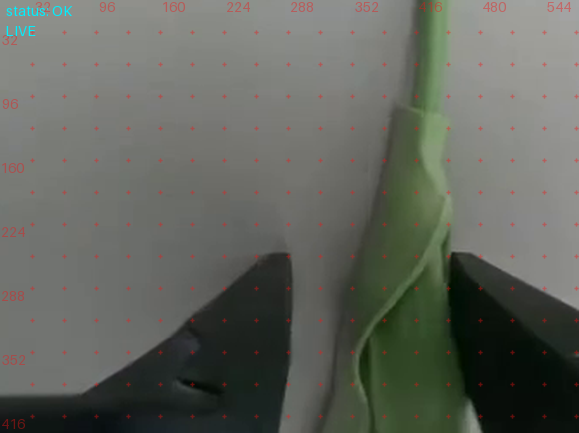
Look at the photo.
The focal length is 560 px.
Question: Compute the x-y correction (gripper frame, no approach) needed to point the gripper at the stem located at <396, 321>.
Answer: Right: 0.3 inches, down: 0.5 inches

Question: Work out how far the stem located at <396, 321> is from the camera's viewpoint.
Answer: Around 4.6 inches

